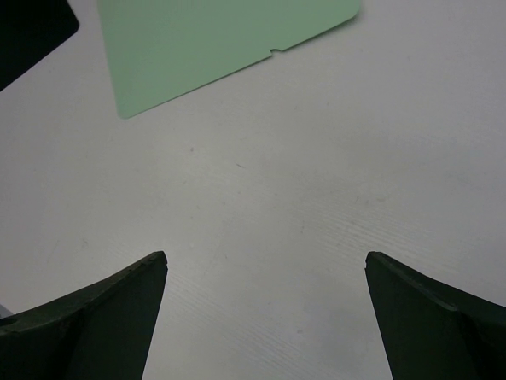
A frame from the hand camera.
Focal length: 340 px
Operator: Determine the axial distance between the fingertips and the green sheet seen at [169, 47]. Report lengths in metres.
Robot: 0.345 m.
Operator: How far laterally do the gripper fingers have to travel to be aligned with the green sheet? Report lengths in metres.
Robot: My estimate is 0.120 m to the left.
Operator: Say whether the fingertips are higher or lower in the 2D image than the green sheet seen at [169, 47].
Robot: The fingertips are lower in the 2D image.
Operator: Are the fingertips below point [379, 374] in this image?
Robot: No.
